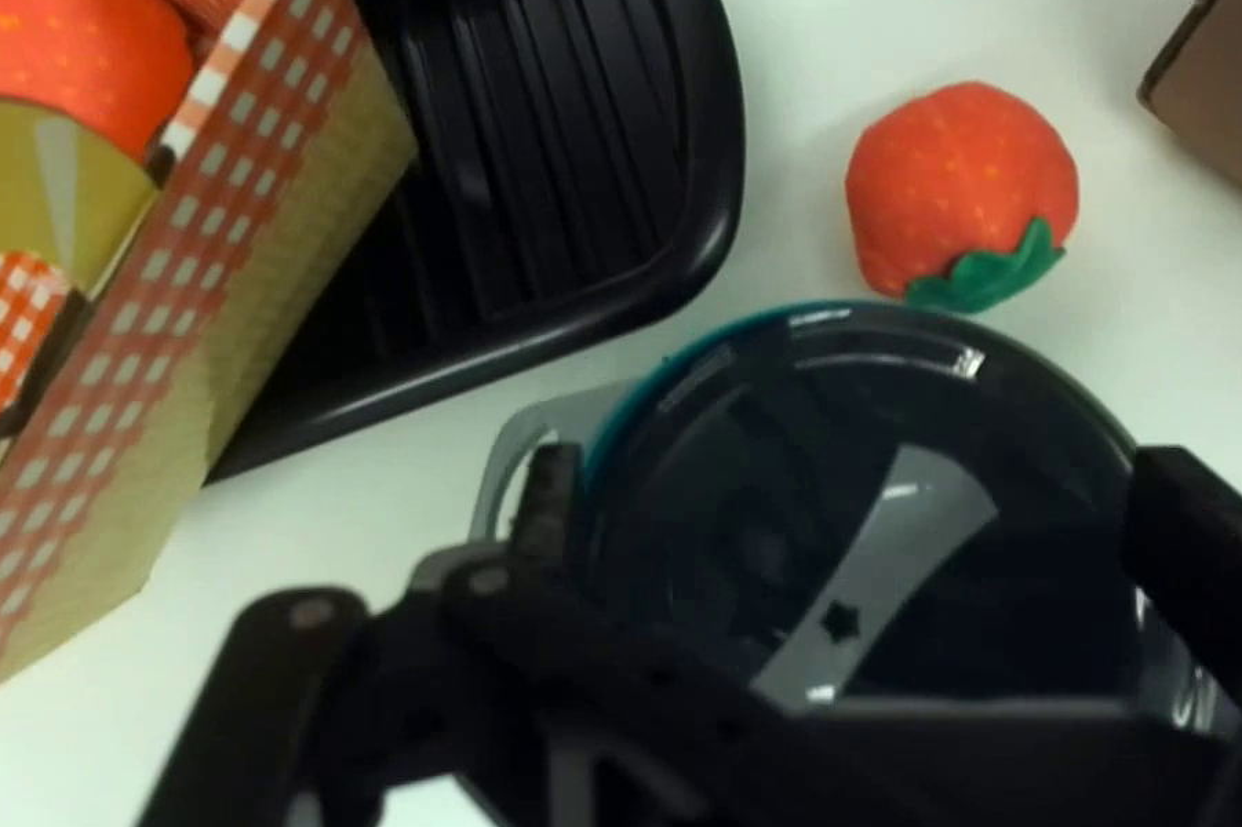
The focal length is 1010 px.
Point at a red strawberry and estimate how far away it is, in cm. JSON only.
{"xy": [961, 182], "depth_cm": 23.0}
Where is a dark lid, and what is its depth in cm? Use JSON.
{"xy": [809, 476], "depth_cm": 17.9}
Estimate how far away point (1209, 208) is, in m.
0.261
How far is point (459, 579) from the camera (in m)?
0.115
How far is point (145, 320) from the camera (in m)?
0.188
